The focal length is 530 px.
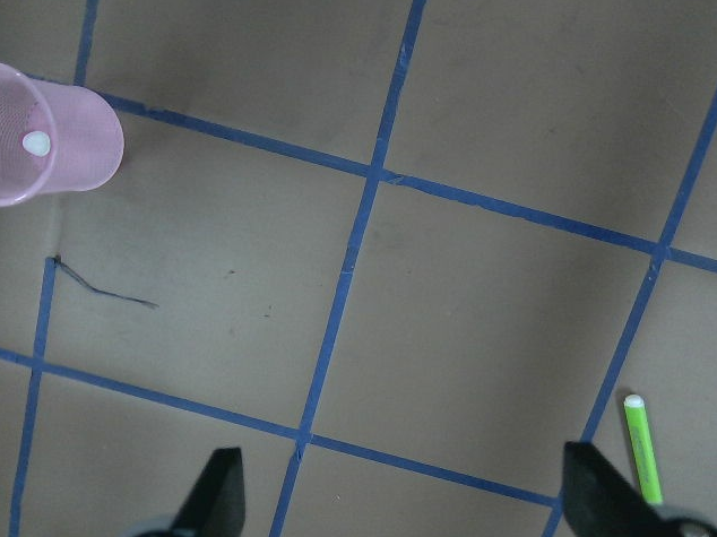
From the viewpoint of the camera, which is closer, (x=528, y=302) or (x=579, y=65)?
(x=579, y=65)

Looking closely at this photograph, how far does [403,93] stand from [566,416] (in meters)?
0.302

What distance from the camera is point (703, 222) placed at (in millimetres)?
409

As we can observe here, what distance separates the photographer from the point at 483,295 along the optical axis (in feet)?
1.420

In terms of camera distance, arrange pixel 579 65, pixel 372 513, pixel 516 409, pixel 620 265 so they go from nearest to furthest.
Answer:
pixel 579 65
pixel 620 265
pixel 516 409
pixel 372 513

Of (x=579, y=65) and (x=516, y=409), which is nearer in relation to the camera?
(x=579, y=65)

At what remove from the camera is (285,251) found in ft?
1.429

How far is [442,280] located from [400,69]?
0.555 ft

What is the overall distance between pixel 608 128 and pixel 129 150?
14.86 inches

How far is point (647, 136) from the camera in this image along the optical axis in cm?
39.9

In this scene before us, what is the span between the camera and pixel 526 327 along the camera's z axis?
436mm

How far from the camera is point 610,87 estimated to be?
0.394m

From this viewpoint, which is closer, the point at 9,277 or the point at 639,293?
the point at 639,293

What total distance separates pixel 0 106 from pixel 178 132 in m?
0.124

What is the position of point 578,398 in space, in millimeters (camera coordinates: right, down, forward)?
(187, 111, 446)

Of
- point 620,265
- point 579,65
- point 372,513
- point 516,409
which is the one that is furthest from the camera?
point 372,513

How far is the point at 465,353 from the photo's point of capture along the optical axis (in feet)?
1.456

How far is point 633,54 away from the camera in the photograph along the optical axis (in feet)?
1.272

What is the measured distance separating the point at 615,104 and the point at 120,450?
513 millimetres

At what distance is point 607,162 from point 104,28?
403mm

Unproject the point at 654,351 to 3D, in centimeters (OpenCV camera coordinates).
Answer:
(24.4, 6.8, 43.3)

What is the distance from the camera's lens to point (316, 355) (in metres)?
0.453

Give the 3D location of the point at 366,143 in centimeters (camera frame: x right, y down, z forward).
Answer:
(0.7, -9.9, 41.3)
